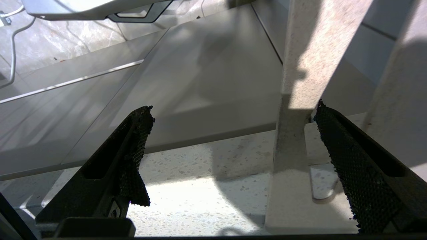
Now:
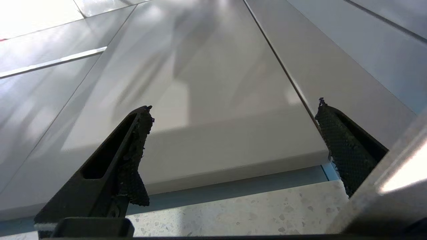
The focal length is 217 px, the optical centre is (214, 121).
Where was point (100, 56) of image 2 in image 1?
[138, 67]
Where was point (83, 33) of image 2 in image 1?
[124, 52]
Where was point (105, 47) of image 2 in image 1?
[142, 60]
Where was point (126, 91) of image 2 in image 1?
[158, 90]
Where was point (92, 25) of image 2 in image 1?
[132, 46]
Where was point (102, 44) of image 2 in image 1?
[139, 58]
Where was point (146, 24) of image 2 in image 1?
[176, 42]
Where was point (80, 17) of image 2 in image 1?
[123, 40]
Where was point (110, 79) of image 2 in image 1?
[145, 82]
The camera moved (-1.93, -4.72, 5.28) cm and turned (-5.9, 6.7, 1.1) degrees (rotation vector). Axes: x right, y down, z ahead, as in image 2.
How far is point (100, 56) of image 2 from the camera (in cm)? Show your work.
In image 1: (138, 67)
Lens distortion: small
Without the rotation = (138, 67) rotated by (5.9, -6.7, -1.1) degrees = (104, 41)
Shift in y = 41 - 56 = -15 px
Pixels from centre = 41 - 121 = -80 px
Depth = (focal length · move down - pixels from centre · move ahead) / shift = (217 · (-4.72) - (-80) · 5.28) / (-15) = (-1024.24 - (-422.4)) / (-15) = -601.84 / (-15) = 40.1 cm
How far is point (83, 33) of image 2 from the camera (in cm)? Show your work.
In image 1: (124, 52)
Lens distortion: small
Without the rotation = (124, 52) rotated by (5.9, -6.7, -1.1) degrees = (86, 24)
Shift in y = 24 - 33 = -9 px, too small to triangulate
Depth by eye ≈ 53.9 cm
